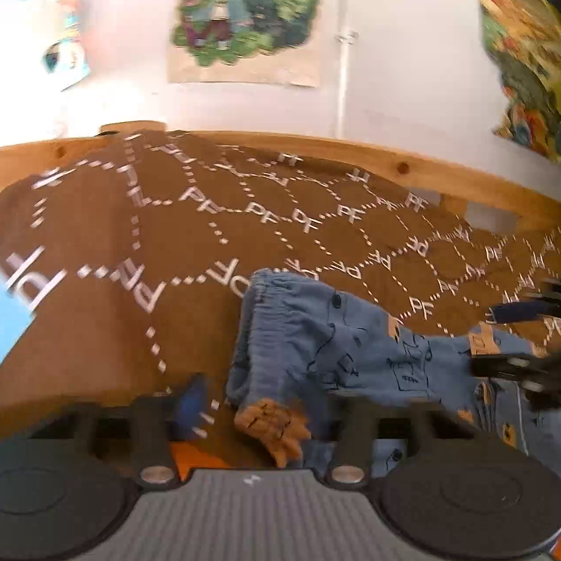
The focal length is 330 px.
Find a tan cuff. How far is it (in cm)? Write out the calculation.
Pixel: (271, 428)
Edges: (260, 444), (293, 408)
Size in pixels = √((293 − 260)² + (444 − 408)²) = 49 px
Physical size ≈ 2.4 cm
Depth = focal length × physical size / size in pixels = 330 × 2.4 / 49 = 16.2 cm
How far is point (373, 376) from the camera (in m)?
0.222
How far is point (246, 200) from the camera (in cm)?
30.4
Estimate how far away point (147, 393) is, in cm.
14.3
